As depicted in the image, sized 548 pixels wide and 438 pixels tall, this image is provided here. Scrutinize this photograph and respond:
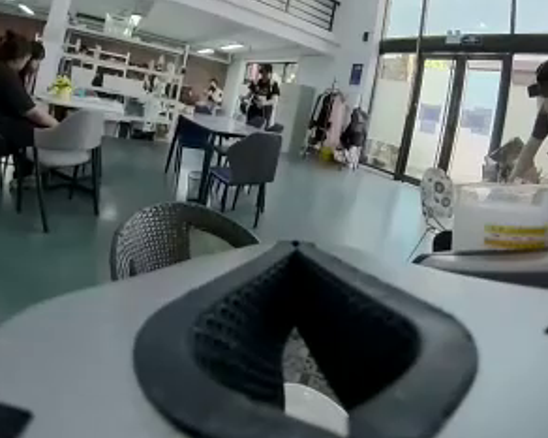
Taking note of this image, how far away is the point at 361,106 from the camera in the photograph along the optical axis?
4896mm

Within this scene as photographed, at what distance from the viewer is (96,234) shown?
5.673 ft

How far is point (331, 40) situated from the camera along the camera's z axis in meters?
4.948

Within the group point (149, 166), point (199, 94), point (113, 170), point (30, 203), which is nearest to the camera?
point (30, 203)

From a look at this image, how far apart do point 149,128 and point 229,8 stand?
7.691ft

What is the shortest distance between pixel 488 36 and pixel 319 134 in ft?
11.363

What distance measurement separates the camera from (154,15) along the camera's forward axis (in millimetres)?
4299

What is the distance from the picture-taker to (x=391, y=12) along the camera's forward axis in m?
4.154

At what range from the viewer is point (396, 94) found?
14.764 ft

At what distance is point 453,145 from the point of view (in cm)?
395.7

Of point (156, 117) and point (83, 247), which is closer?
point (83, 247)

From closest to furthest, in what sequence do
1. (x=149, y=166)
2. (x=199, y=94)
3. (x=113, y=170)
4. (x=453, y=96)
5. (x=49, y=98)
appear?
(x=49, y=98)
(x=113, y=170)
(x=149, y=166)
(x=453, y=96)
(x=199, y=94)

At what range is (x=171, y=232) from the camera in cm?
84.9

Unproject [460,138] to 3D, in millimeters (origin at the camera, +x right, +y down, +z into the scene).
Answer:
(2936, -1078, 3830)

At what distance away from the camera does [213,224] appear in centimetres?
94.5

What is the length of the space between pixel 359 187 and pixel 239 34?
397.0 cm

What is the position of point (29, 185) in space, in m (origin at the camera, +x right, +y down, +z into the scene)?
(-1.866, -0.109, 1.852)

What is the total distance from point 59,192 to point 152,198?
0.757 meters

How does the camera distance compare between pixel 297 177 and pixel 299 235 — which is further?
pixel 297 177

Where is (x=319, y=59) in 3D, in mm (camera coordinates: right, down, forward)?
(1026, -3471, 5520)

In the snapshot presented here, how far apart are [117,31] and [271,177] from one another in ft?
11.035

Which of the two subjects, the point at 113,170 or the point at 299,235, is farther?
the point at 113,170

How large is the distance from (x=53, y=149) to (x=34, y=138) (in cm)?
12.9
